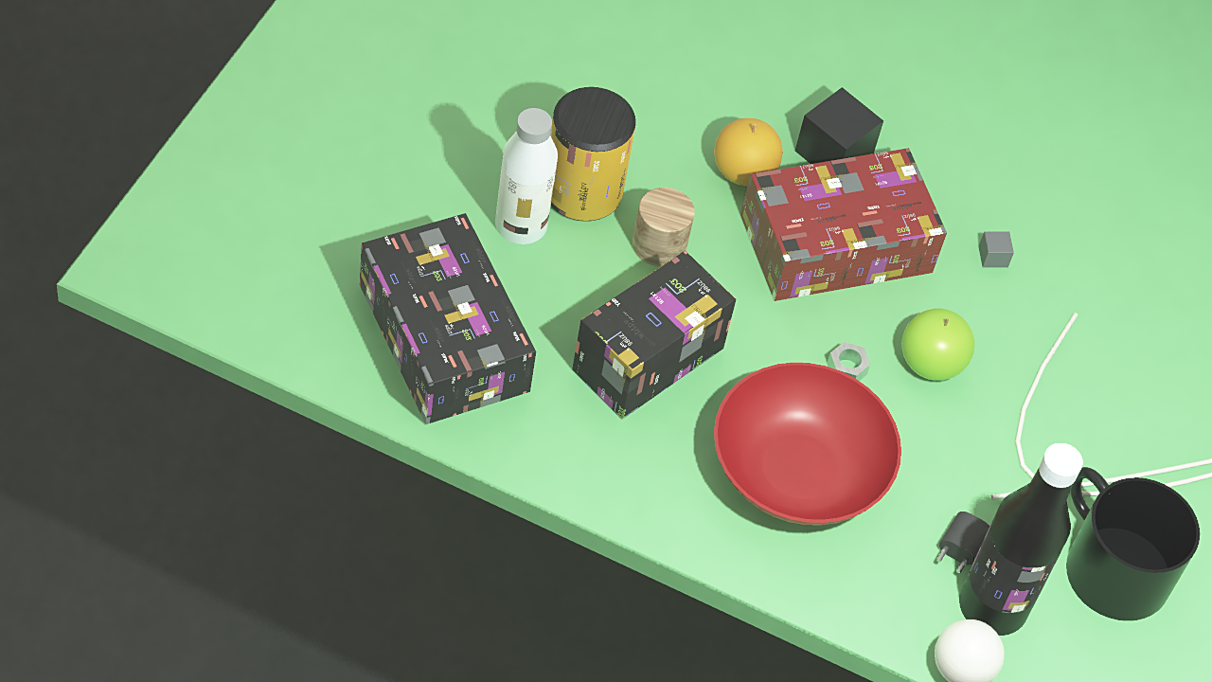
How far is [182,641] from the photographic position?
2.767 meters

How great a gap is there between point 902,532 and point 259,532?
0.927 metres

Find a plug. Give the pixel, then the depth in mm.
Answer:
[963, 539], 2162 mm

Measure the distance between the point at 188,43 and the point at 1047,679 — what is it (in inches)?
62.38

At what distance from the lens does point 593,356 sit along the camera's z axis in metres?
2.199

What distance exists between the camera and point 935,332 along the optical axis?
223.9cm

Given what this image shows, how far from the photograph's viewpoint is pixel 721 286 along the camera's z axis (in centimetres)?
221.7

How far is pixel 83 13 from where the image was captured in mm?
3255

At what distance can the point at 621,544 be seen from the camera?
2149mm

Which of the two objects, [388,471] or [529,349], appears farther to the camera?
[388,471]

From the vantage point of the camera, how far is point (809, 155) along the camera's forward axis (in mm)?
2402

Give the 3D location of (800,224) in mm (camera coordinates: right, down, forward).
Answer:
(174, -105, 2285)

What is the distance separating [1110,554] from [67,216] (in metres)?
1.478

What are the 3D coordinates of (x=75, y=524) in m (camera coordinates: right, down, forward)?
(-0.589, 0.203, 2.835)

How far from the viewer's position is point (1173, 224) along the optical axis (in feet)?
7.919

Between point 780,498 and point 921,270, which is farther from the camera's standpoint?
point 921,270

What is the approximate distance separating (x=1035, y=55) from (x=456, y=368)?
72.6cm

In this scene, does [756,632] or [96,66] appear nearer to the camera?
[756,632]

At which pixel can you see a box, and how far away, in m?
(842,224), 2.290 m
